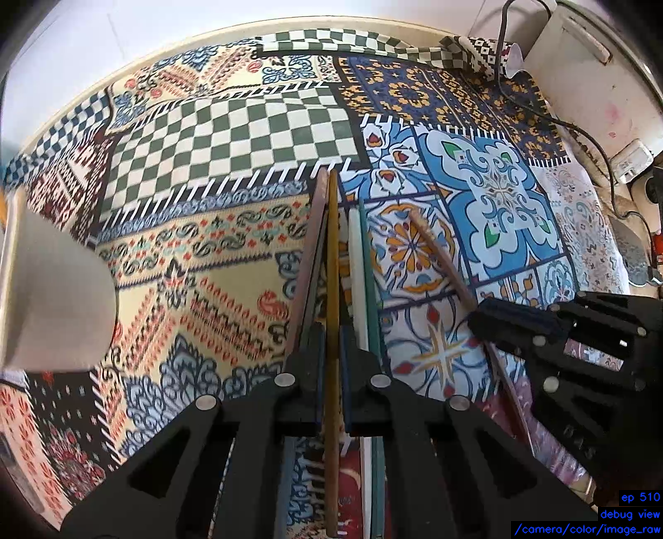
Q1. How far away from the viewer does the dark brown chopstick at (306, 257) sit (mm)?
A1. ~136 mm

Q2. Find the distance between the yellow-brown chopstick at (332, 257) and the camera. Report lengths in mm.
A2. ~131 mm

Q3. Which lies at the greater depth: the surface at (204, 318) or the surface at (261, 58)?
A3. the surface at (261, 58)

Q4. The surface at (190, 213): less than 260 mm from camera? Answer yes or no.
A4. yes

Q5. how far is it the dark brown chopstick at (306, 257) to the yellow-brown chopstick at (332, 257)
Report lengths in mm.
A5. ~15 mm

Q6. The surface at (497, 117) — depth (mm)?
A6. ~205 mm

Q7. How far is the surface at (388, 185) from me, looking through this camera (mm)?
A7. ~155 mm

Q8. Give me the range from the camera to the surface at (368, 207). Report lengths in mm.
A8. ~150 mm

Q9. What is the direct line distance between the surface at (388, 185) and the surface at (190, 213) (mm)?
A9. ~125 mm

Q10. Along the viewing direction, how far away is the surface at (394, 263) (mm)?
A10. ~141 mm

